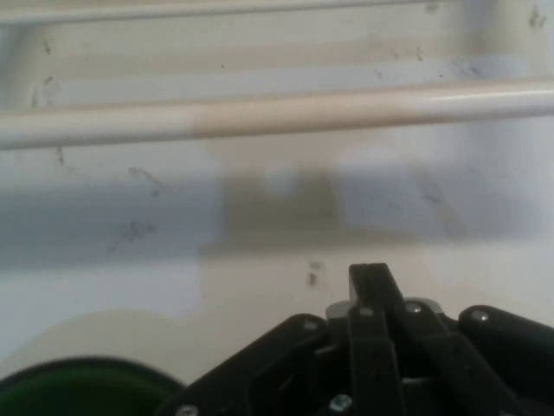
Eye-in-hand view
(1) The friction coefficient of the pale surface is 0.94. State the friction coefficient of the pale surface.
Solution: The friction coefficient of the pale surface is 0.94.
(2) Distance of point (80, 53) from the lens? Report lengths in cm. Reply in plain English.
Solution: In camera coordinates, point (80, 53) has a depth of 39.8 cm.
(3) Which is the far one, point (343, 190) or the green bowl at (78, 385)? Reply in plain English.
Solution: Between the green bowl at (78, 385) and point (343, 190), the one that lies farther from the camera is point (343, 190).
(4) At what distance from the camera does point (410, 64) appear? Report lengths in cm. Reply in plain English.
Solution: Seen from the camera, point (410, 64) lies at a depth of 37.9 cm.
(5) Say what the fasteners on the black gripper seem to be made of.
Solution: metal
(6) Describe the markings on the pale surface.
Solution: small dark scuffs
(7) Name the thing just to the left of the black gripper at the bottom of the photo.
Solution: a round green object
